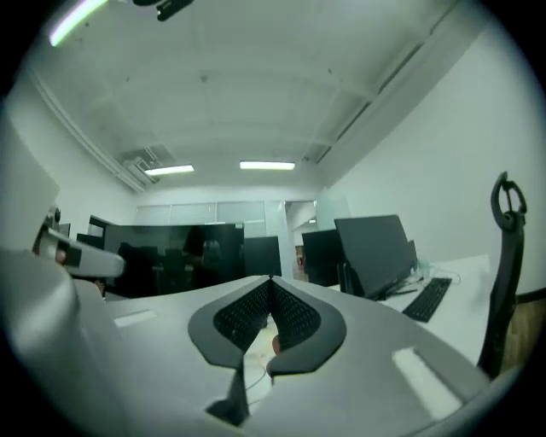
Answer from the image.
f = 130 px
Relative to the camera, the point at <299, 176> is deeper than the point at <214, 203> by sixty-two centimetres.
Between the point at <223, 163> and the point at <179, 198>, the one lying at greater depth is the point at <223, 163>.
In camera coordinates, the point at <255, 115> has a depth of two hundred seventeen centimetres.
The point at <330, 223> lies at roughly two hundred fifty-eight centimetres from the camera.
A straight line from the point at <299, 176> to the point at <330, 223> would be one hundred sixty-four centimetres long.
